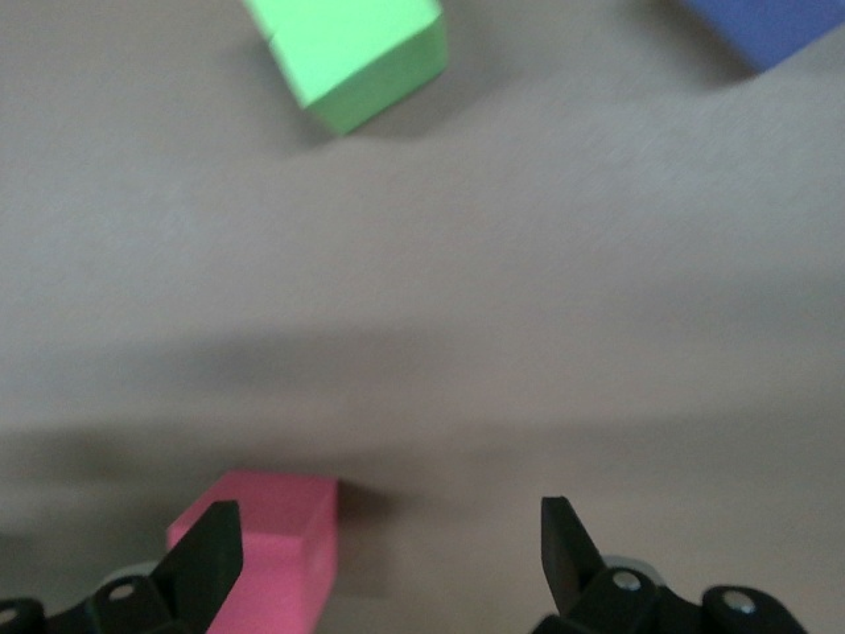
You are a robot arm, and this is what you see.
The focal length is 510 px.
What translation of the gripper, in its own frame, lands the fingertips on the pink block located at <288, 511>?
left by 5.2 centimeters, down by 3.7 centimeters, forward by 6.7 centimeters
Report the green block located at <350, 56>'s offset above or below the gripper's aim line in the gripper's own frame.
up by 15.3 centimeters
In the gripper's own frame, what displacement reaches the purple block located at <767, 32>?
right by 15.2 centimeters, up by 17.1 centimeters, forward by 6.4 centimeters
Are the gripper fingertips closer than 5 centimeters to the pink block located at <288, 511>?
no
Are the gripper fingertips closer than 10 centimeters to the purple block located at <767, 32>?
no
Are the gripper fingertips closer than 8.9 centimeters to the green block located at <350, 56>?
no
